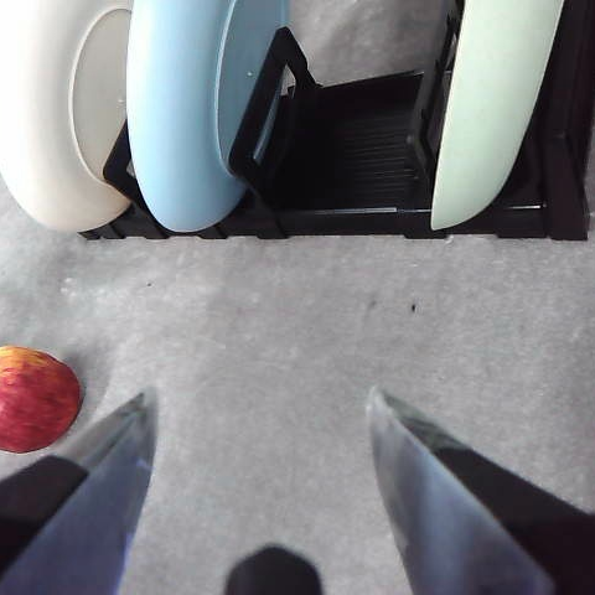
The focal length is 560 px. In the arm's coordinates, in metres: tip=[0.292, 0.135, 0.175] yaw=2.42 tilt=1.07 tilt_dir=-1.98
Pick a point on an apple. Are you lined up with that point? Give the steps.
Apple: pixel (17, 397)
Where the gripper would land if lowered vertically: (441, 541)
Error right in the image: about -0.246 m
Error up in the image: about 0.103 m
Image right, in the arm's axes = (cos(yaw), sin(yaw)) = (cos(2.42), sin(2.42)) = (-0.751, 0.661)
Image up, in the arm's axes = (-sin(yaw), cos(yaw)) = (-0.661, -0.751)
Move = error right * image right + error up * image up = -0.246 * (-0.751, 0.661) + 0.103 * (-0.661, -0.751) = (0.117, -0.240) m
Target = tip + move = (0.292, 0.135) + (0.117, -0.240) = (0.409, -0.105) m
Distance to move = sqrt(0.117^2 + (-0.240)^2) = 0.267 m
Lined up (within 0.02 m)? 0.267 >= 0.02, so no
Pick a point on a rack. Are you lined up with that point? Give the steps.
Rack: pixel (355, 163)
Where the gripper would land if lowered vertically: (441, 541)
Error right in the image: about -0.009 m
Error up in the image: about 0.230 m
Image right, in the arm's axes = (cos(yaw), sin(yaw)) = (cos(2.42), sin(2.42)) = (-0.751, 0.661)
Image up, in the arm's axes = (-sin(yaw), cos(yaw)) = (-0.661, -0.751)
Move = error right * image right + error up * image up = -0.009 * (-0.751, 0.661) + 0.230 * (-0.661, -0.751) = (-0.145, -0.179) m
Target = tip + move = (0.292, 0.135) + (-0.145, -0.179) = (0.147, -0.044) m
Distance to move = sqrt((-0.145)^2 + (-0.179)^2) = 0.230 m
Lined up (within 0.02 m)? 0.230 >= 0.02, so no
